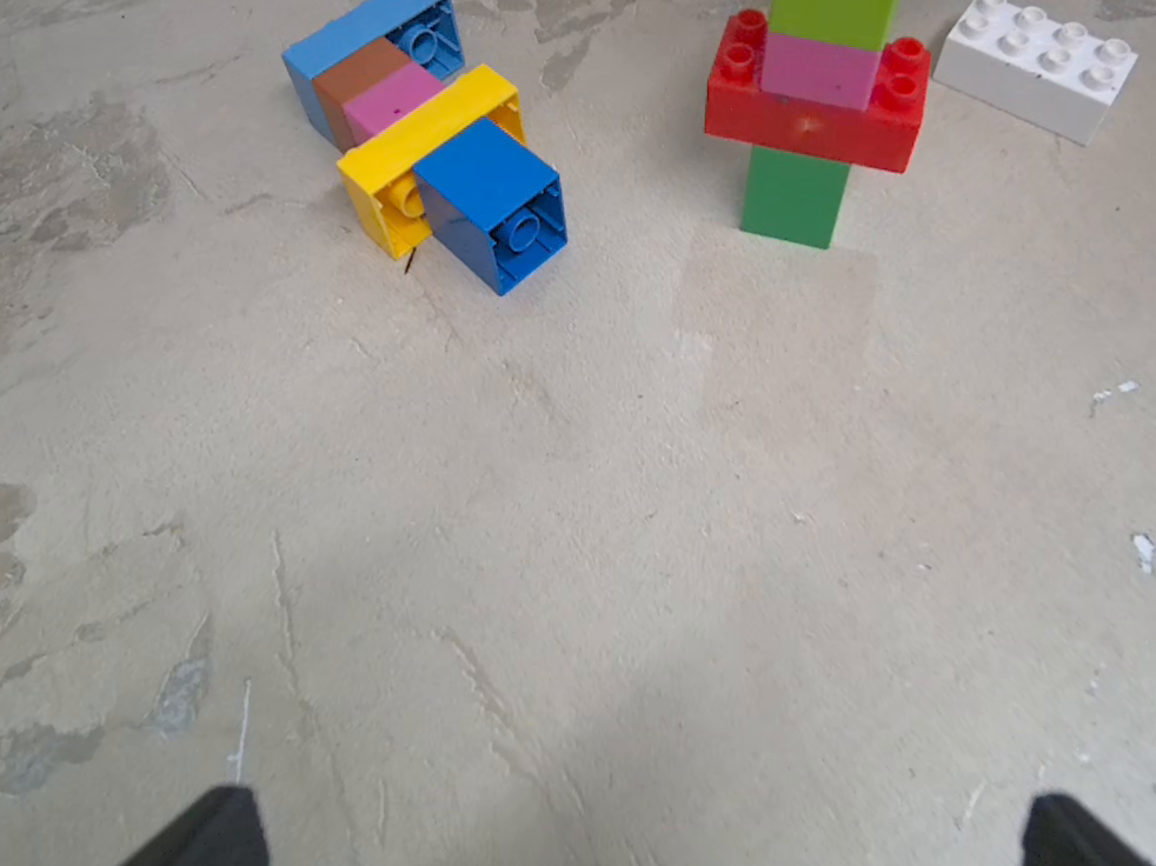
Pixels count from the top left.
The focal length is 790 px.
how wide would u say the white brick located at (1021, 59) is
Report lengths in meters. 0.038 meters.
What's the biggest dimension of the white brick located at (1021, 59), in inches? 2.5 inches.
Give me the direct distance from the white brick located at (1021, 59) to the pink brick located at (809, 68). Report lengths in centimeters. 13.0 centimeters.
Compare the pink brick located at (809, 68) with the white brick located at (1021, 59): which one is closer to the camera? The pink brick.
